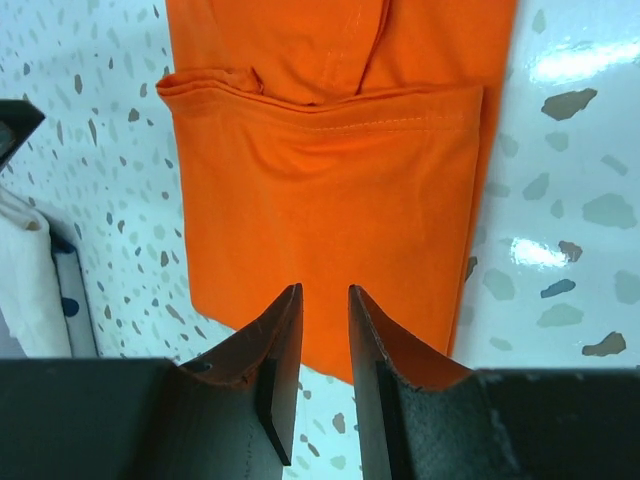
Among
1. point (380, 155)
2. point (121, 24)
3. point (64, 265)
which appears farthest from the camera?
point (64, 265)

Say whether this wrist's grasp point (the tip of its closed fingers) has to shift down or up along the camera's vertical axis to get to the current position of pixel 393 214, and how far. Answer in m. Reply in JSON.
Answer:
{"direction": "up", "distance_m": 0.034}

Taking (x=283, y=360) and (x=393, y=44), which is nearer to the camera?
(x=283, y=360)

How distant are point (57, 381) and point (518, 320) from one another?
8.34 inches

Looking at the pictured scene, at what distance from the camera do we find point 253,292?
0.286 meters

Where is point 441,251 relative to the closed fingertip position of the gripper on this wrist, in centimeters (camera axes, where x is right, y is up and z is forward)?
(5.8, 1.5, 4.8)

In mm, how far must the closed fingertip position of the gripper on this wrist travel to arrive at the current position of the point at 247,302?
156

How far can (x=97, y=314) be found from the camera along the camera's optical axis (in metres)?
0.520

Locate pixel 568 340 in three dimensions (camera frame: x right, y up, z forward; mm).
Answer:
(119, -47, 192)

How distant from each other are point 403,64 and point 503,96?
4.9cm

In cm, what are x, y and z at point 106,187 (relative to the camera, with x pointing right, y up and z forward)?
(-23.0, 6.1, 40.4)

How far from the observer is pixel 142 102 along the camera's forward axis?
0.327 meters

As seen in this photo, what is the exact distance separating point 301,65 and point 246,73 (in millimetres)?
38

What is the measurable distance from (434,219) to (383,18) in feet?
0.323

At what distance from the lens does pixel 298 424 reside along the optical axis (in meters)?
0.340

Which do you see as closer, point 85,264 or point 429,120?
point 429,120

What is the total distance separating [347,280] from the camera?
23.2cm

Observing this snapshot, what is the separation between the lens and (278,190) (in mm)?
243

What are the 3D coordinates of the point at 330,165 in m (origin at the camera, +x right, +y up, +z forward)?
(0.001, 0.045, 0.221)

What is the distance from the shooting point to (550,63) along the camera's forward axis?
0.534ft

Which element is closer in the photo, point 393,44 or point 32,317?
point 393,44

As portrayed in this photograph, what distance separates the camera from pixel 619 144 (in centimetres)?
15.8

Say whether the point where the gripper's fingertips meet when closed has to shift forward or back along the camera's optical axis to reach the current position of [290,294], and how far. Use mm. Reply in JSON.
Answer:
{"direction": "back", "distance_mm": 21}

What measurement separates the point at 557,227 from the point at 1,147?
0.288m

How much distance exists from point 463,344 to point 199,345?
0.884 feet

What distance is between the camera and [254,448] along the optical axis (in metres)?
0.064

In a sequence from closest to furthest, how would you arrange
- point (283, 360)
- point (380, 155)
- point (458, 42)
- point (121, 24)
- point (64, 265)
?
point (283, 360)
point (458, 42)
point (380, 155)
point (121, 24)
point (64, 265)
